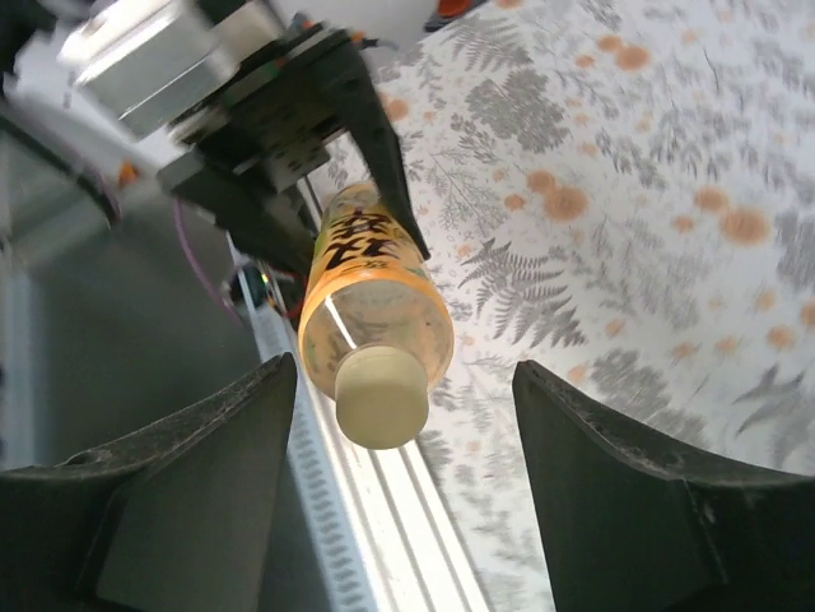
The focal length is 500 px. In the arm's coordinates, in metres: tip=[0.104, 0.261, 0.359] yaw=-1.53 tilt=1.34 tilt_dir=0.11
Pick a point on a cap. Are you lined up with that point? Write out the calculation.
Cap: pixel (380, 388)
Spot straight below the gripper: (410, 374)
Error right in the picture ≈ -0.009 m
Error up in the picture ≈ -0.004 m
Picture right, in the arm's axes = (cos(yaw), sin(yaw)) = (cos(-1.53), sin(-1.53)) = (0.041, -0.999)
Picture up, in the arm's axes = (-sin(yaw), cos(yaw)) = (0.999, 0.041)
Move = error right * picture right + error up * picture up = -0.009 * (0.041, -0.999) + (-0.004) * (0.999, 0.041) = (-0.004, 0.009) m
Target = tip + move = (0.104, 0.261) + (-0.004, 0.009) = (0.100, 0.270) m
Distance to move = sqrt((-0.004)^2 + 0.009^2) = 0.010 m
Lined up (within 0.02 m)? 0.010 < 0.02, so yes
